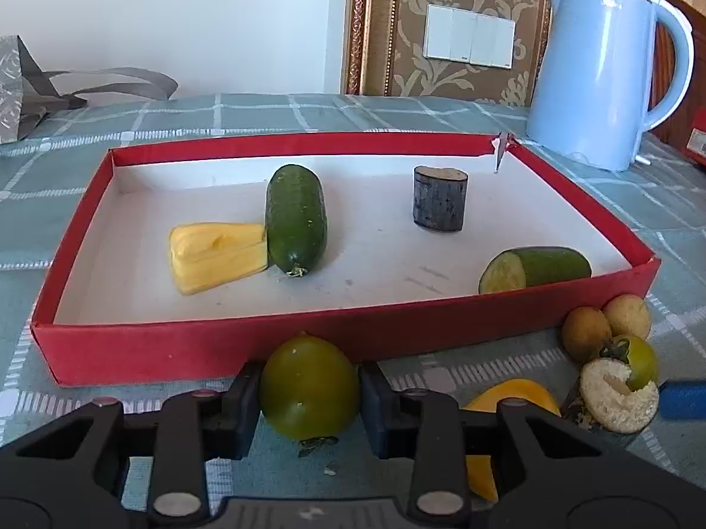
Operator: Which sits closer to the frame's right border: the whole cucumber at x=295, y=216 or the light blue kettle at x=605, y=70?
A) the light blue kettle
B) the whole cucumber
Robot: A)
Operator: If pixels are streamed from the bottom row upward, does the whole cucumber at x=295, y=216 arrive before the round green fruit at x=308, y=384?
A) no
B) yes
Robot: A)
Operator: Which of the dark cut cylinder at x=440, y=196 or the yellow wedge at x=215, y=256 does not have the other one to its right, from the camera's view?
A) the dark cut cylinder
B) the yellow wedge
Robot: A)
Operator: If this picture were projected onto a screen, which side would the light blue kettle at x=605, y=70 be on for the audience in front: left or right?
A) right
B) left
Robot: A)
Operator: Would a gripper nudging the red tray at x=207, y=351 straight to the image's vertical midline push it right or left?
A) right
B) left
Robot: A)
Operator: Suppose the robot is aiming for the dark cut cylinder at x=440, y=196 but is positioned above the round green fruit at x=308, y=384 by mistake. To fix this, should it move left or right?
A) left
B) right
Robot: B)
